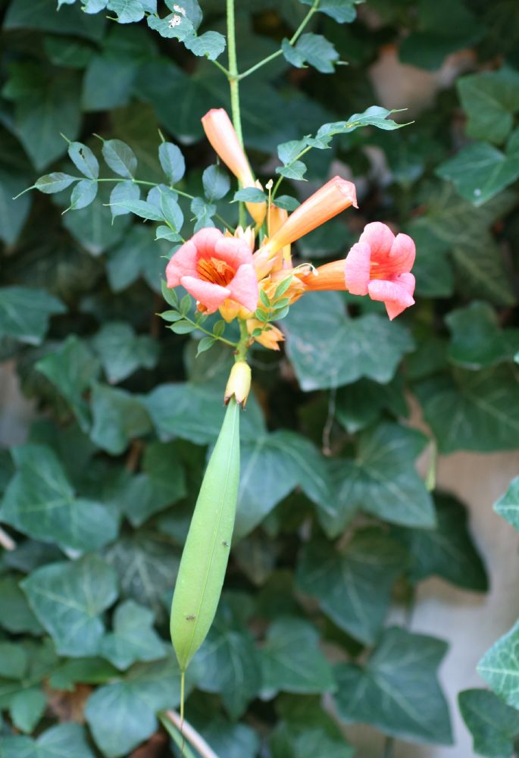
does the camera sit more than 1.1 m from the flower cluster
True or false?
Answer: False
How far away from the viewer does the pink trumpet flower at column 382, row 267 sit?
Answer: Roughly 0.560 m.
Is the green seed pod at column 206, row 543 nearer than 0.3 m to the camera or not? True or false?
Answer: False
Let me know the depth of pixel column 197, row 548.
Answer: Estimated at 0.525 m.
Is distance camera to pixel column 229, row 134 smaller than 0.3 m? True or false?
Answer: False
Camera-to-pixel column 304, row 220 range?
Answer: Looks like 0.570 m.
